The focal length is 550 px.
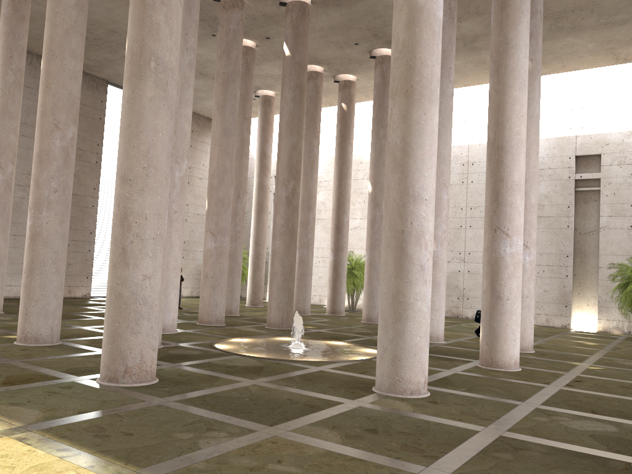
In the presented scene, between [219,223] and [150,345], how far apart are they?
29.3 ft

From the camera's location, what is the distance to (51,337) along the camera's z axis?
36.6 ft

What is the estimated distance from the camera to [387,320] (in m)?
8.31

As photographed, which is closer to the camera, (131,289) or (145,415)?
(145,415)

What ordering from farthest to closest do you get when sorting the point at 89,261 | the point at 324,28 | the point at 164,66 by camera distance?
the point at 89,261
the point at 324,28
the point at 164,66

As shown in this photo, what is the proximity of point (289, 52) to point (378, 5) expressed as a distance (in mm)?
3372

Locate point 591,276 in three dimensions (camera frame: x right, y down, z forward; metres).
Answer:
(11.48, 1.66, 22.80)

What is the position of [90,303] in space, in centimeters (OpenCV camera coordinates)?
(-916, 272, 2224)

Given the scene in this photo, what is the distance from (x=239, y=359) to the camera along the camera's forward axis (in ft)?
34.9

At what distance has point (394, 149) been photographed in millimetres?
8509

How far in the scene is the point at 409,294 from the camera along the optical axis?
8.21 m

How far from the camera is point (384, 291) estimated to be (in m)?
8.43

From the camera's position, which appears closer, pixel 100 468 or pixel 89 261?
pixel 100 468

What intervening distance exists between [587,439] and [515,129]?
6.90m

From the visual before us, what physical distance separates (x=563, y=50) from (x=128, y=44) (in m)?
17.5

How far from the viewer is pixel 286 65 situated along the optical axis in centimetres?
1721

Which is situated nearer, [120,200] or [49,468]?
[49,468]

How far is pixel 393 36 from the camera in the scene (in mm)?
8786

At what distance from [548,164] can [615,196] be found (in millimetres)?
3015

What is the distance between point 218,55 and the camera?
56.5 ft

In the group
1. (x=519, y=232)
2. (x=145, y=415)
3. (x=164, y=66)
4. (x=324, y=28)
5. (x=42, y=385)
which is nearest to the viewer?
(x=145, y=415)

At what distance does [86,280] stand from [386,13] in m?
17.8

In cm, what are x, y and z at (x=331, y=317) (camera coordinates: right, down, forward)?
(64, 326, 2216)
